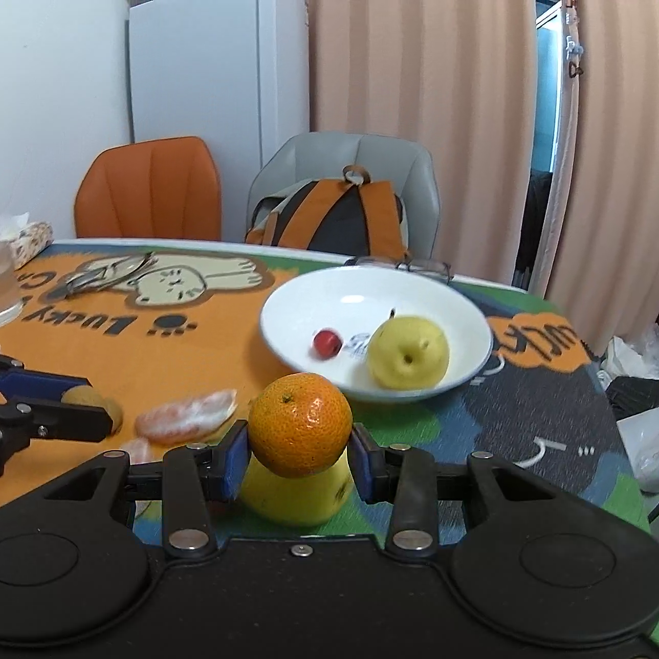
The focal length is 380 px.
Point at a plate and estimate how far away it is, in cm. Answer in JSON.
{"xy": [351, 301], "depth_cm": 39.2}
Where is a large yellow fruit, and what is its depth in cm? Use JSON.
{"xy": [408, 349], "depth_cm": 24.8}
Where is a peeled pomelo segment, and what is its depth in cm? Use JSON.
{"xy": [183, 421], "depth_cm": 24.7}
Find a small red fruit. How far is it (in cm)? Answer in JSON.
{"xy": [326, 340], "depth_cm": 31.9}
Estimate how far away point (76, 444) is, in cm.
24.7
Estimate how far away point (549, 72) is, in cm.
98.0
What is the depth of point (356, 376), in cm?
30.8
